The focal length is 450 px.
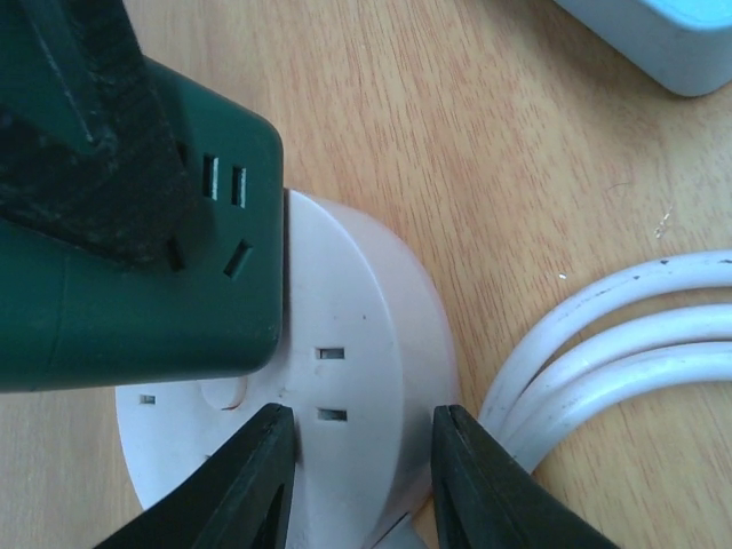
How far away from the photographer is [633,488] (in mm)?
92

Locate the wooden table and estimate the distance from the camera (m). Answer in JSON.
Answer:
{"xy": [492, 149], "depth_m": 0.120}

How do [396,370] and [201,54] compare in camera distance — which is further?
[201,54]

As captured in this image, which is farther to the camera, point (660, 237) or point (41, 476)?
point (41, 476)

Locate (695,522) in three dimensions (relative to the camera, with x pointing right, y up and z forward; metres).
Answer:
(0.064, -0.048, 0.086)

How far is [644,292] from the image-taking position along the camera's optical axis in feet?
0.305

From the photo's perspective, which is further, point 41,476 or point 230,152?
point 41,476

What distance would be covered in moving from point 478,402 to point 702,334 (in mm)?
49

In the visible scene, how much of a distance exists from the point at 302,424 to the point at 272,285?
3.2cm

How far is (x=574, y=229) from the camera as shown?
10.6cm

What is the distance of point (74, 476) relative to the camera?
0.192 m

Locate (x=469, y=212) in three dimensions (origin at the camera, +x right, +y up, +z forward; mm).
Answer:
(29, 16, 120)

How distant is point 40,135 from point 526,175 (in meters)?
0.101

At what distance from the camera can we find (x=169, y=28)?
212mm

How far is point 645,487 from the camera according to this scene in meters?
0.091

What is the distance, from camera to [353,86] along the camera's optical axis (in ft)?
0.484

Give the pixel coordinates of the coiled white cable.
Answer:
[618, 344]

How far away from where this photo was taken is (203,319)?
7.5 centimetres
